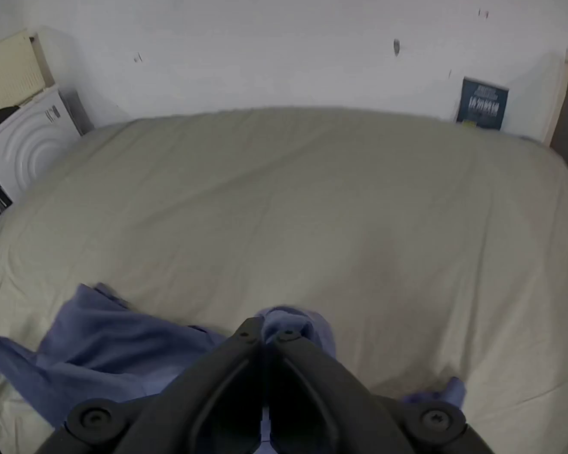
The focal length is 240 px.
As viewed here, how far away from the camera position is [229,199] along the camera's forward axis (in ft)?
1.371

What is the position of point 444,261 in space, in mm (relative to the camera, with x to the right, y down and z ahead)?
(218, 48, 285)

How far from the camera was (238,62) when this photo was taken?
695 millimetres

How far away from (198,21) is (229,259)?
0.812m

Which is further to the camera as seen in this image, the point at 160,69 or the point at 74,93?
the point at 74,93

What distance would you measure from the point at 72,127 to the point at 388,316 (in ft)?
5.246

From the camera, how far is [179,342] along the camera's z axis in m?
0.248

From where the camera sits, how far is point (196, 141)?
60.6 cm

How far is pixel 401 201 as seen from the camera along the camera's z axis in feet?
1.209

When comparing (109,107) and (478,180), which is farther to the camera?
(109,107)

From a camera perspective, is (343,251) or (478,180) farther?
(478,180)

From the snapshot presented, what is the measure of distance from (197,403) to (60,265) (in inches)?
21.12

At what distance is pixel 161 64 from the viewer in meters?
0.744

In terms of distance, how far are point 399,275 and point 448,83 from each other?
66.9cm

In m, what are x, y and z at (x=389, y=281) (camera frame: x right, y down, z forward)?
(0.132, 0.068, 0.283)

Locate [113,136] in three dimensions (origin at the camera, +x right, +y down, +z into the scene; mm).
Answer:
(-696, -370, 794)

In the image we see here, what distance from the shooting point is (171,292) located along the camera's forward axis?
306 mm

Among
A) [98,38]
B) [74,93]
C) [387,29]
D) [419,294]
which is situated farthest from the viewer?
[74,93]

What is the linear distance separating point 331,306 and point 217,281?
15.1 centimetres

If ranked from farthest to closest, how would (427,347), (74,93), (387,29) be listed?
(74,93)
(387,29)
(427,347)

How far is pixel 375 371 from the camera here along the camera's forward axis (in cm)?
21.8

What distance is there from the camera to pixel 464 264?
27.5 centimetres

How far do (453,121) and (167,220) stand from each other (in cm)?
86.6
